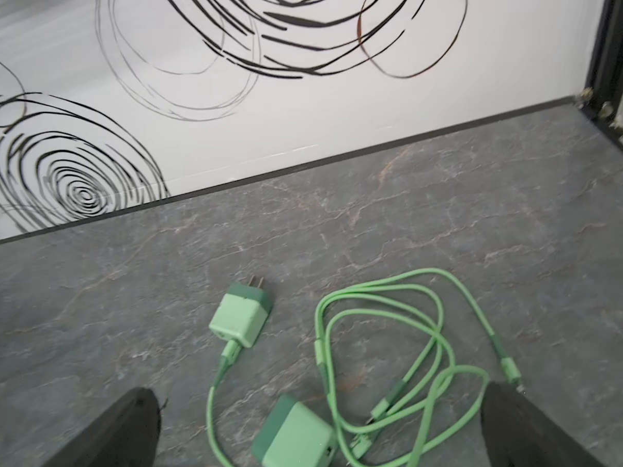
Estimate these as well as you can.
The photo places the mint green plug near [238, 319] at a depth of 31cm.
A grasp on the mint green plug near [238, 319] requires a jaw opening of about 5cm.
